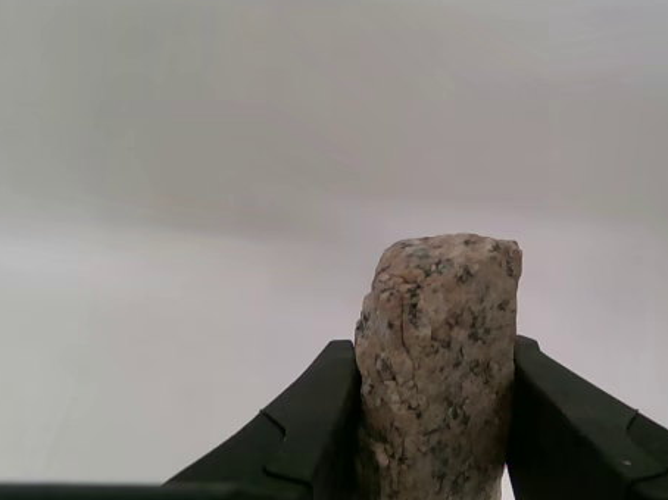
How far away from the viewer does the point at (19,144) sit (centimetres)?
17.6
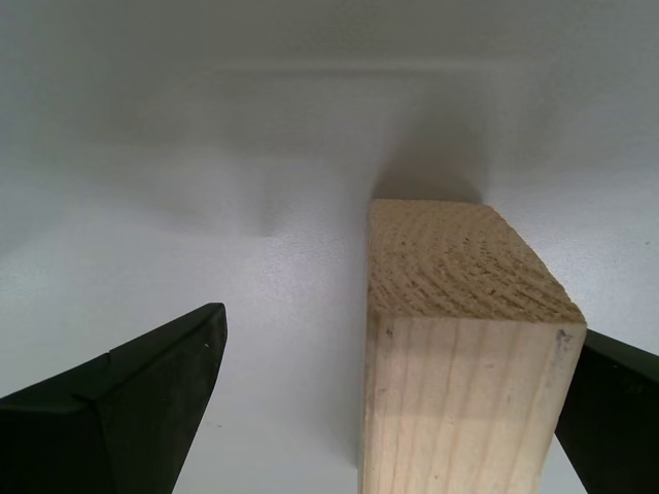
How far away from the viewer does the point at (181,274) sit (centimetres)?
14.0
